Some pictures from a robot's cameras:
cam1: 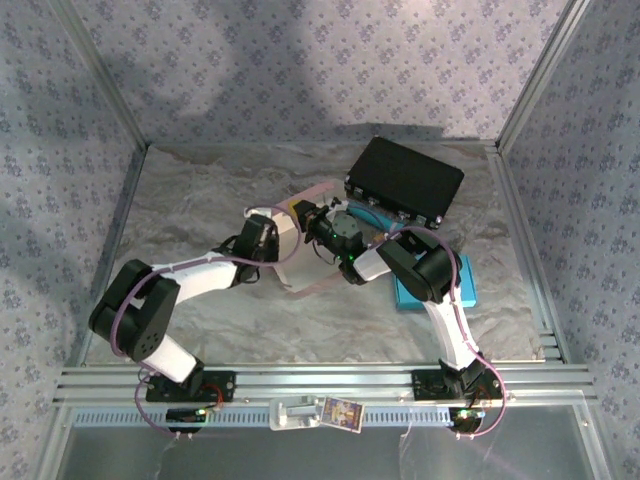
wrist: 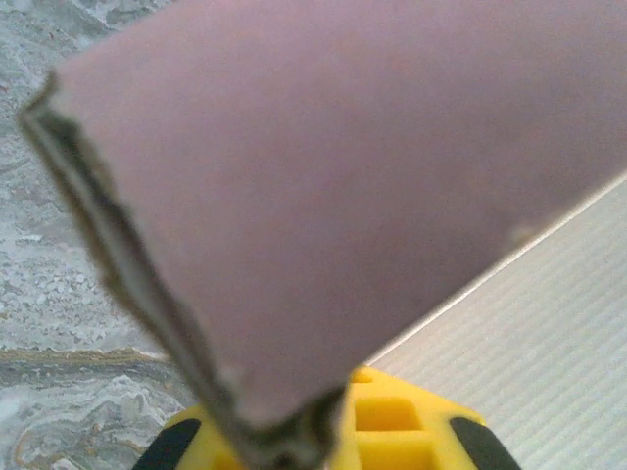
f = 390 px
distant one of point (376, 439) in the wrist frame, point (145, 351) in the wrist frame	point (145, 351) in the wrist frame
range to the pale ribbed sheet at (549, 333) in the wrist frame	15 centimeters
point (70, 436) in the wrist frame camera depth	13 centimeters
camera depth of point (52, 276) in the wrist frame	15 centimeters
